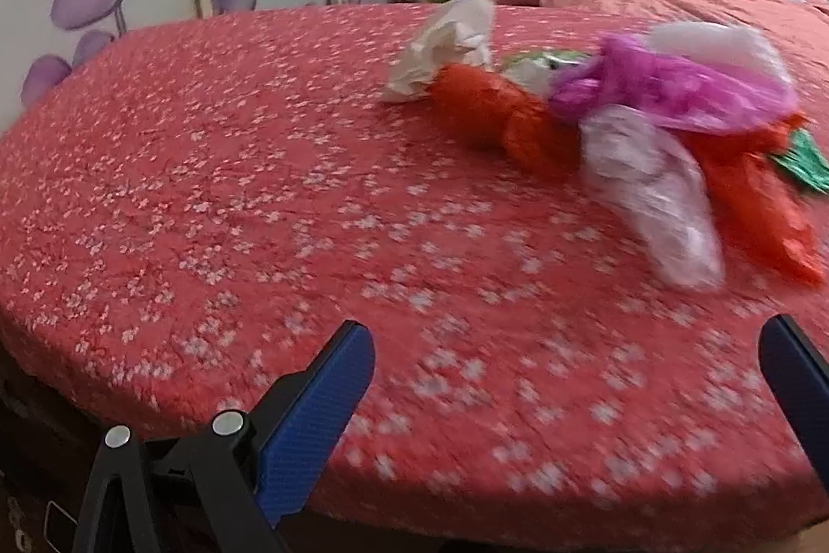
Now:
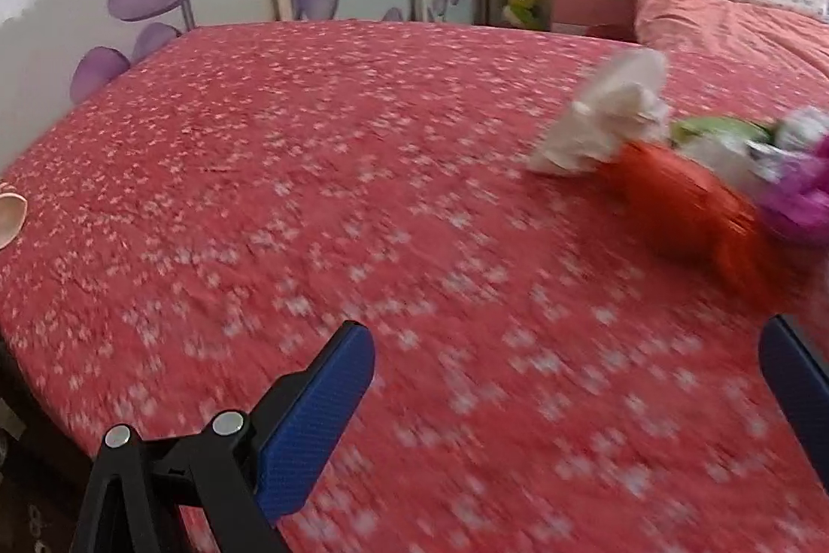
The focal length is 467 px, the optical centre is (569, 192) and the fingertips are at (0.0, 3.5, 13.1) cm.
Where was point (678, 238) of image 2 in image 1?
[475, 130]
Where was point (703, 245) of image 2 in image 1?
[496, 133]
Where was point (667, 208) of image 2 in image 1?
[465, 106]
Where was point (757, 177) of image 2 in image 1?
[549, 79]
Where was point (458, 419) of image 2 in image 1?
[299, 262]
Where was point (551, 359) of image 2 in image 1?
[370, 220]
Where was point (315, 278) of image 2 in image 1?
[214, 188]
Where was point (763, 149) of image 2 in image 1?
[565, 61]
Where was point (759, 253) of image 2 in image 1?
[543, 135]
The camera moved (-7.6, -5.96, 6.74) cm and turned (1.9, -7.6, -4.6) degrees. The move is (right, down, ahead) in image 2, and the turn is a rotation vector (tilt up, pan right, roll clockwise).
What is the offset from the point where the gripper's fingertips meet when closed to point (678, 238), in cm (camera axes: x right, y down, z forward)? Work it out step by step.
Same point in image 1: (475, 130)
Lens distortion: small
Without the rotation = (475, 130) rotated by (-1.9, 7.6, 4.6) degrees = (543, 142)
Shift in x = 543 - 678 = -135 px
Pixels from centre = 543 - 569 = -26 px
Depth = (focal length × move right - pixels from centre × move ahead) / shift = (467 × (-7.6) - (-26) × 6.74) / (-135) = (-3549.2 - (-175.24)) / (-135) = -3373.96 / (-135) = 25.0 cm
Right of the camera ≈ 6.0 cm
Down from the camera ≈ 2.6 cm
Offset = (right, down, depth) - fingertips = (6.0, 2.6, 25.0) - (0.0, 3.5, 13.1) = (6.0, -0.9, 11.9) cm
Would closing now pinch that exact spot? no
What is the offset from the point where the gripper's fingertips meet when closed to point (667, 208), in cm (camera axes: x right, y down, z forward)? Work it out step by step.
Same point in image 1: (465, 106)
Lens distortion: small
Without the rotation = (465, 106) rotated by (-1.9, 7.6, 4.6) degrees = (535, 118)
Shift in x = 535 - 667 = -132 px
Pixels from centre = 535 - 569 = -34 px
Depth = (focal length × move right - pixels from centre × move ahead) / shift = (467 × (-7.6) - (-34) × 6.74) / (-132) = (-3549.2 - (-229.16)) / (-132) = -3320.04 / (-132) = 25.2 cm
Right of the camera = (x - centre x) × depth / focal length = (667 - 569) × 25.2 / 467 = 5.3 cm
Down from the camera = (y - centre y) × depth / focal length = (208 - 192) × 25.2 / 467 = 0.9 cm
Offset = (right, down, depth) - fingertips = (5.3, 0.9, 25.2) - (0.0, 3.5, 13.1) = (5.3, -2.6, 12.1) cm
Would closing now pinch that exact spot? no
